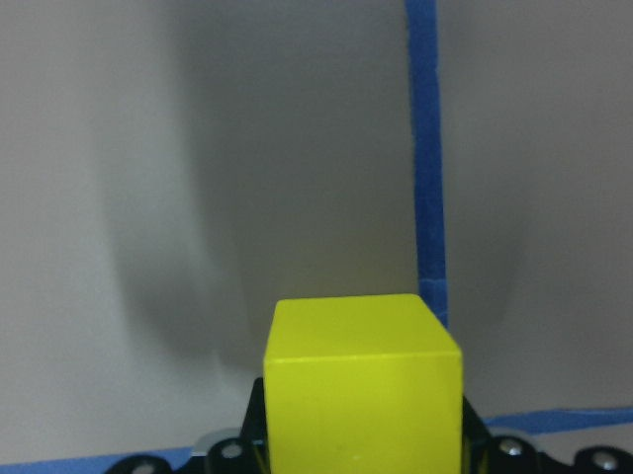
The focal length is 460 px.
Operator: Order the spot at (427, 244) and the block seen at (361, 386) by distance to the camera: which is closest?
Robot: the block seen at (361, 386)
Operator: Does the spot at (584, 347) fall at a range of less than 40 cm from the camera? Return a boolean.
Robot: true
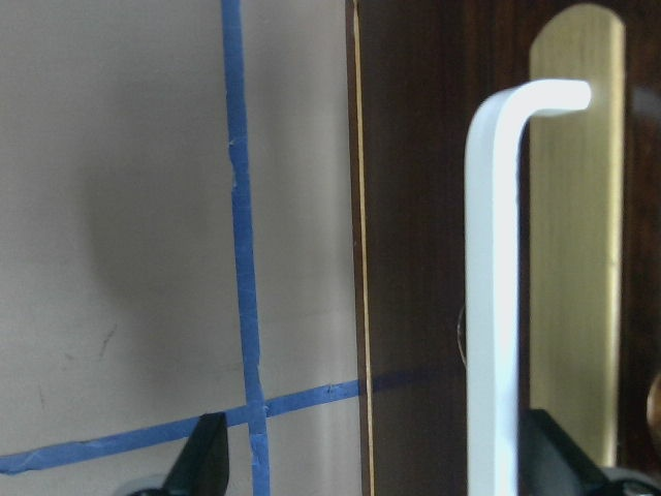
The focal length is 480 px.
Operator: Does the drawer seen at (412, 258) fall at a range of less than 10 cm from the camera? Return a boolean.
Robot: false
